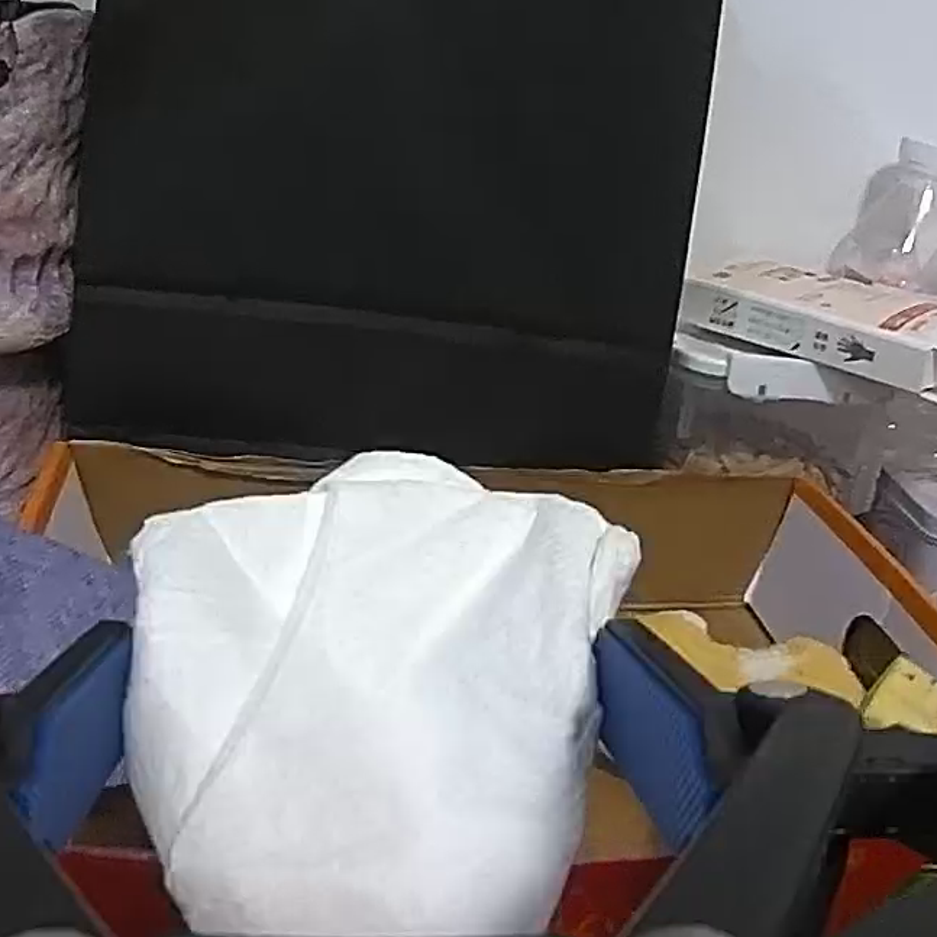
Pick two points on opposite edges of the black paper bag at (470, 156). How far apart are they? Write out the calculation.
Real span ≈ 24.9 cm
Endpoints: (85, 112), (698, 183)
Apparent span = √((698 − 85)² + (183 − 112)²) = 617 px
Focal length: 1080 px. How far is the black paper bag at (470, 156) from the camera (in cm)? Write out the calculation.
Depth = focal length × real span / apparent span = 1080 × 24.9 / 617 = 43.6 cm
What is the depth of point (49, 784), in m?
0.11
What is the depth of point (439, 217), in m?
0.43
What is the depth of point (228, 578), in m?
0.15
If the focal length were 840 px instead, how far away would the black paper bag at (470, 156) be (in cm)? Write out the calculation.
Depth = focal length × real span / apparent span = 840 × 24.9 / 617 = 33.9 cm
